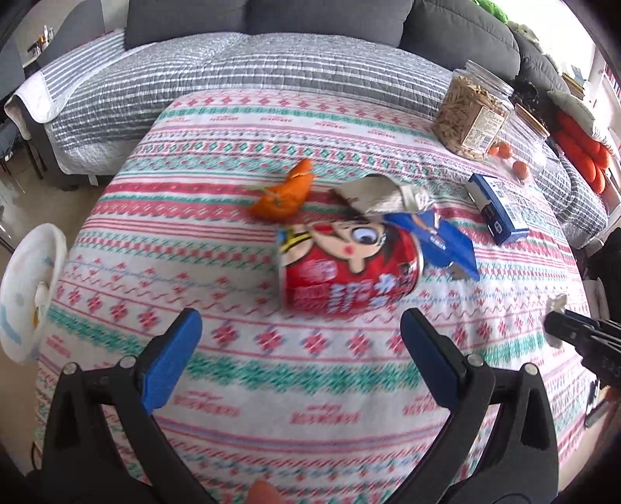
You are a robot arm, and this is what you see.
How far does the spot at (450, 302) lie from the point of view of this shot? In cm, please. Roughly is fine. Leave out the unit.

16

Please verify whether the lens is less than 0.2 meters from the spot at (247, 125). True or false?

False

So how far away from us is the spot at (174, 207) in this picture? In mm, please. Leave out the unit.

187

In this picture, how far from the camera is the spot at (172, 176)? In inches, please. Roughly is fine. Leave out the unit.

8

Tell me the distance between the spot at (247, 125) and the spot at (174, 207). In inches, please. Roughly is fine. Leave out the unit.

6

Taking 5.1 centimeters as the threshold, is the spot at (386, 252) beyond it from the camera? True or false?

True

